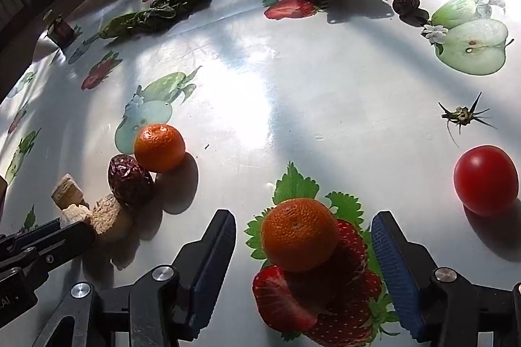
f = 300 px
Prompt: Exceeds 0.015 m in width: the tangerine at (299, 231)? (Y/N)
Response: Y.

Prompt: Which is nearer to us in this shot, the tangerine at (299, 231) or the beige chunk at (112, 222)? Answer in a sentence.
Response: Measured from the camera, the closer of the tangerine at (299, 231) and the beige chunk at (112, 222) is the tangerine.

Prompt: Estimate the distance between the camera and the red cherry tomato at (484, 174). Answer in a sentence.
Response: Looking through the camera, the red cherry tomato at (484, 174) is about 0.104 m away.

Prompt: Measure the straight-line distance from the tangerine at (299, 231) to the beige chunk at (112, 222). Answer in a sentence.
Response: The tangerine at (299, 231) and the beige chunk at (112, 222) sit about 0.119 m from each other.

